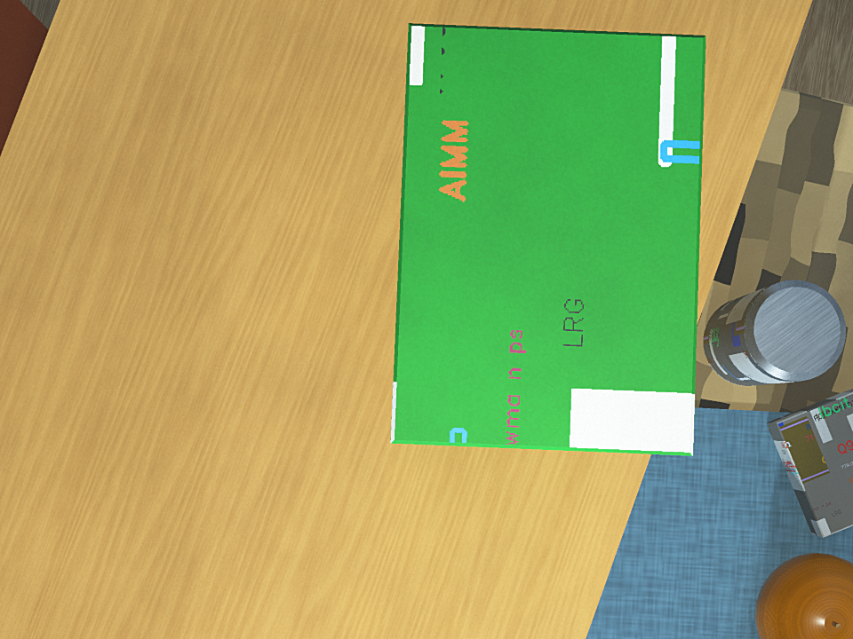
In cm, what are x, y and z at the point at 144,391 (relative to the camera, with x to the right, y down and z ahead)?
(-8.9, 2.3, 51.0)

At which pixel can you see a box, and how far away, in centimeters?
[549,240], 34.8 centimeters

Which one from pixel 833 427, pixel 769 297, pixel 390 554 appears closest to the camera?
pixel 390 554

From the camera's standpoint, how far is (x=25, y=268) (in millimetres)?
513

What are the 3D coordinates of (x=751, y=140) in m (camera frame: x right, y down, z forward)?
(0.104, -0.057, 0.516)

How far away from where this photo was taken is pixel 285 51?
51.7 centimetres

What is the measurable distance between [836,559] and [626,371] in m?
0.614

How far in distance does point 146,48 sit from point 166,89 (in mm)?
15

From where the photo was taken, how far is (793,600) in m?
0.899

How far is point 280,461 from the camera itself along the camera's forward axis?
1.670 feet

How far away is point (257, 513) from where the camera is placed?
0.508m

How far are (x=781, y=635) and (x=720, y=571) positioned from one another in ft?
0.222

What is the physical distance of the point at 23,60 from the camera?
4.483ft

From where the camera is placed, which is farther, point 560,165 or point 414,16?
point 414,16

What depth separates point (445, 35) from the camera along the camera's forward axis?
351 mm

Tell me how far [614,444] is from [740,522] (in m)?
0.640

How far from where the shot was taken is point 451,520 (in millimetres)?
508

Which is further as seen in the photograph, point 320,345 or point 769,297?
point 769,297
